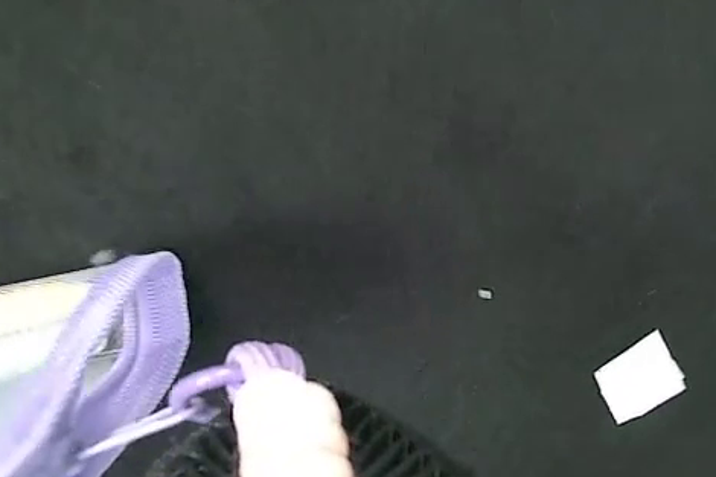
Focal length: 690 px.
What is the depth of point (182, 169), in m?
0.20
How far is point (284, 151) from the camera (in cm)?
20.0
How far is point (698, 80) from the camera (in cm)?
19.8
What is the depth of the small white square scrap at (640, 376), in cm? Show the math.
True size ≈ 2.6 cm
Opposite edges: (602, 397), (676, 357)
Apparent size = √((676 - 602)² + (397 - 357)²) = 84 px
Distance from the camera = focal length · true size / apparent size = 690 · 2.6 / 84 = 21.4 cm
